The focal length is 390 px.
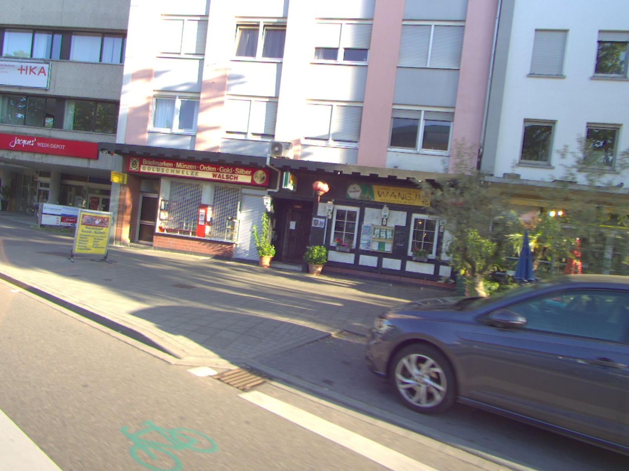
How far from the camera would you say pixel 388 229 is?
13855 mm

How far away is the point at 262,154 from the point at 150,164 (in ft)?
15.2

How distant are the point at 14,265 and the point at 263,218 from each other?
7.38 m

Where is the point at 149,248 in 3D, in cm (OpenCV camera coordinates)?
(-672, 51, 1608)

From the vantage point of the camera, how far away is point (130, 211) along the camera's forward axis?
1659cm

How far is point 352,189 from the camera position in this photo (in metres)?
14.2

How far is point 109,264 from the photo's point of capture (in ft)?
37.2

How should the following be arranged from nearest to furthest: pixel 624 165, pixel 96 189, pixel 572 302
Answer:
1. pixel 572 302
2. pixel 624 165
3. pixel 96 189

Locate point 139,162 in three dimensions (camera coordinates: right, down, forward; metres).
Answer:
(-7.06, -2.84, 16.00)

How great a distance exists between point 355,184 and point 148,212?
356 inches

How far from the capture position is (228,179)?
49.7ft

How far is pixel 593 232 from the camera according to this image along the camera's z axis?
498 centimetres

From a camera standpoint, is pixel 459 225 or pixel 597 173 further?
pixel 459 225

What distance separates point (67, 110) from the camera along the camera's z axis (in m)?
24.6

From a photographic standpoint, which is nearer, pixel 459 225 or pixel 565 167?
pixel 565 167

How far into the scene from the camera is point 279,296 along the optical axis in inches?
362

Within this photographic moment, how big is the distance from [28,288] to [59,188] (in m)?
27.6

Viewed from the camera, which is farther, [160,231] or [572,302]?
[160,231]

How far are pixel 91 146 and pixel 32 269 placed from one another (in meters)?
16.5

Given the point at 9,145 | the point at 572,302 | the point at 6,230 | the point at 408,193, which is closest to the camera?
the point at 572,302

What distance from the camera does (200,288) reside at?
30.8 feet

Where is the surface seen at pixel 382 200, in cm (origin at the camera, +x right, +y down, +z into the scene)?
(246, -121, 1397)

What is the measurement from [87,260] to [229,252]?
16.3 ft
